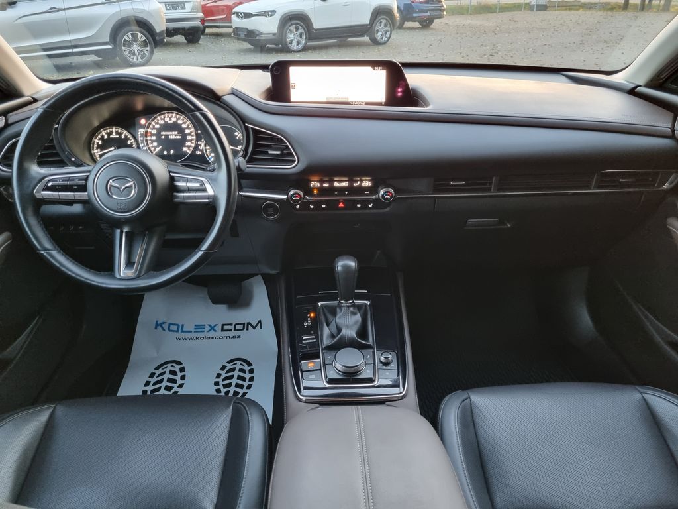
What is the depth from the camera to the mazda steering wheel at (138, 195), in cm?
87.1
